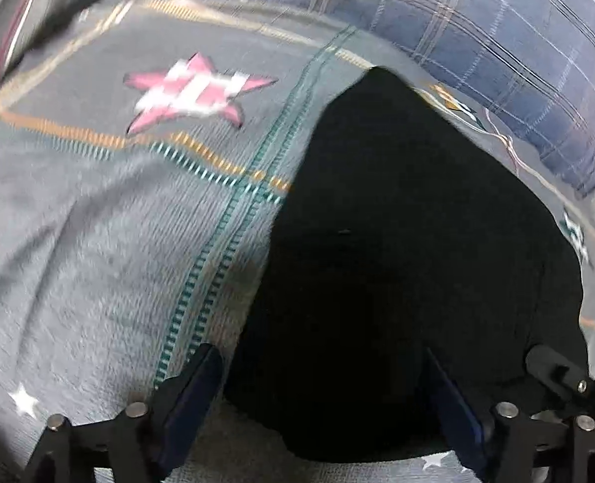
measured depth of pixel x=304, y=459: 10.2 centimeters
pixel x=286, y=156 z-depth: 16.5 centimeters
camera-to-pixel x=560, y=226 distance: 26.9 centimeters
